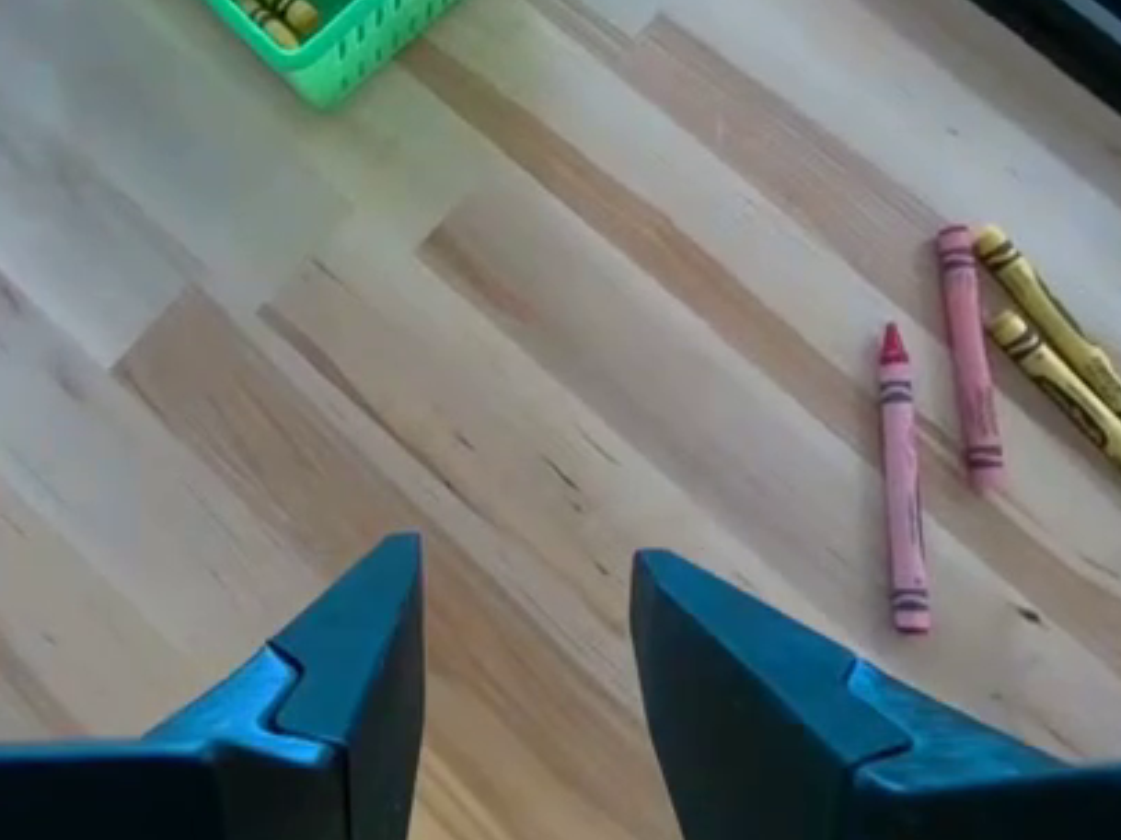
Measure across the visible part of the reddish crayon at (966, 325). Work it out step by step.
Actual size ≈ 8.1 cm
Edge pixels: (953, 224), (988, 490)
Apparent size = √((988 − 953)² + (490 − 224)²) = 268 px
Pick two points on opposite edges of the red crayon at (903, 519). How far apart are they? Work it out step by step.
Actual size ≈ 9.1 cm
Edge pixels: (889, 324), (912, 633)
Apparent size = √((912 − 889)² + (633 − 324)²) = 310 px
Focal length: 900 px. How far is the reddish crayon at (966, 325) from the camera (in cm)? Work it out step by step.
Distance from the camera = focal length × actual size / apparent size = 900 × 8.1 / 268 = 27.2 cm
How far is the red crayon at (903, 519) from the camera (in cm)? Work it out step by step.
Distance from the camera = focal length × actual size / apparent size = 900 × 9.1 / 310 = 26.4 cm
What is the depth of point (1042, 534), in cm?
26.4
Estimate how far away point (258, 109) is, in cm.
28.7
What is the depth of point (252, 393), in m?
0.27
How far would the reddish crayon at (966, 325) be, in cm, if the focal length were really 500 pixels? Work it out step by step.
Distance from the camera = focal length × actual size / apparent size = 500 × 8.1 / 268 = 15.1 cm
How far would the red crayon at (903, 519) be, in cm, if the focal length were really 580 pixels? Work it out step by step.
Distance from the camera = focal length × actual size / apparent size = 580 × 9.1 / 310 = 17.0 cm
